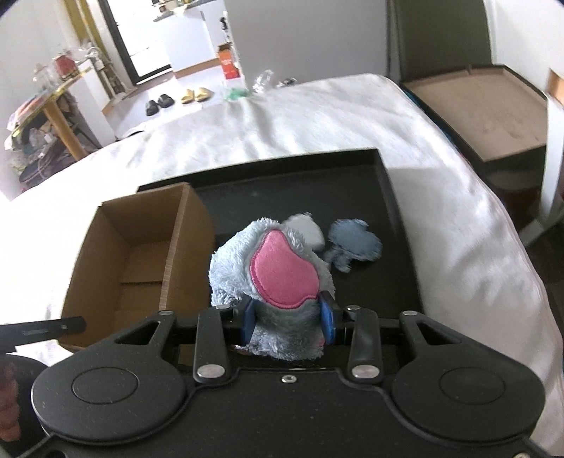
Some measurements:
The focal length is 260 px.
- pixel (377, 193) vs the plush toy seen at (275, 268) farther: pixel (377, 193)
- nearer item, pixel (290, 157) vs pixel (80, 328): pixel (80, 328)
- pixel (244, 36) or pixel (106, 43) in front: pixel (244, 36)
- the plush toy seen at (275, 268) distance from pixel (339, 217): 212 millimeters
